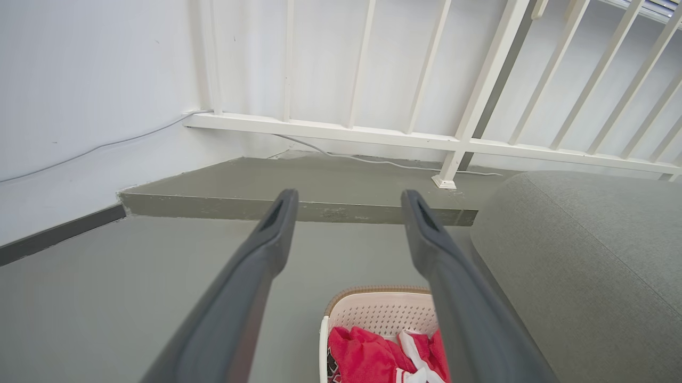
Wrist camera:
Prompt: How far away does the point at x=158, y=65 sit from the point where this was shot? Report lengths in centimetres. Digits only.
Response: 60.5

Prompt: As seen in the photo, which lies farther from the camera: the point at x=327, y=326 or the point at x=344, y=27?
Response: point at x=344, y=27

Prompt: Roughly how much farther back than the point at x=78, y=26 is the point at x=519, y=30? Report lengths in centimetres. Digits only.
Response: 39.2

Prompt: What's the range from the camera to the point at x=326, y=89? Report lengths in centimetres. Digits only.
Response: 97.4

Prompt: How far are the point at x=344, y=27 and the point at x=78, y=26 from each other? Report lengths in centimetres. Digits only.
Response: 69.5

